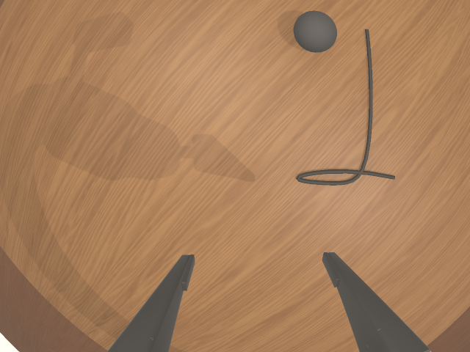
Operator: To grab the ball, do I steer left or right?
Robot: right
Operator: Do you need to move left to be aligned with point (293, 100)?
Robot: No.
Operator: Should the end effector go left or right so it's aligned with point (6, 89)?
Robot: left
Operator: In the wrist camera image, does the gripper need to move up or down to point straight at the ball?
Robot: up
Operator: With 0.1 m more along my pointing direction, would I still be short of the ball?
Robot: No.
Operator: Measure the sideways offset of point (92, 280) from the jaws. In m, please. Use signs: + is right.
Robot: -0.229
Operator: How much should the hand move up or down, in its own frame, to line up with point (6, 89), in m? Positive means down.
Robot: -0.152
